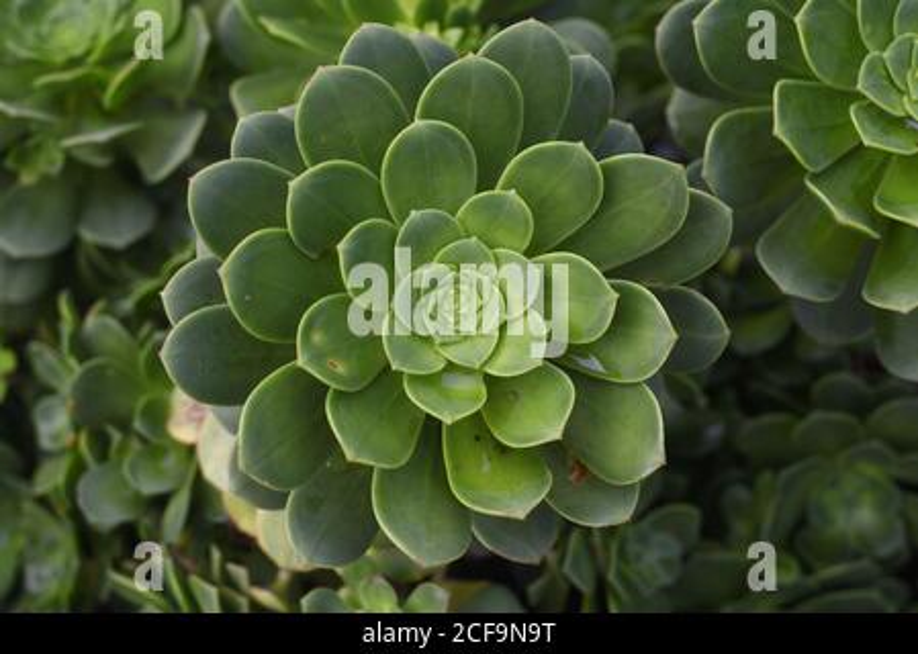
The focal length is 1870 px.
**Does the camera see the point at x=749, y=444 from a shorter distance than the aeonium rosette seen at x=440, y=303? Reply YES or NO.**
NO

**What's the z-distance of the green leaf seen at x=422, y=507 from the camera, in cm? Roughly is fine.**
66 cm

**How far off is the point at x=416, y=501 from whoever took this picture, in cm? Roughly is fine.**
66 cm

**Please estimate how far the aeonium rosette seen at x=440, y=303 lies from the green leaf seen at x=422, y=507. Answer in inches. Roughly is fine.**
3 in

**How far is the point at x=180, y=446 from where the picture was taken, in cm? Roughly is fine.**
80 cm

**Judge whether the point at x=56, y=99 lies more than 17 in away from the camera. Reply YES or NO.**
YES

